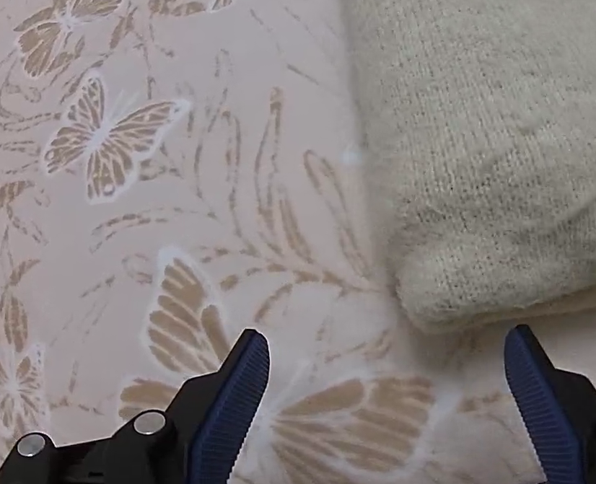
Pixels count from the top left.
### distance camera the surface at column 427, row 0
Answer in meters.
0.157

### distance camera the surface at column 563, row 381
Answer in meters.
0.080

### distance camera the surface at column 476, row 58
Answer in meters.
0.140

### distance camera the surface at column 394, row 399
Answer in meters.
0.171

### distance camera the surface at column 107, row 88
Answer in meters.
0.280

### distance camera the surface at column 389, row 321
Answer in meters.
0.181

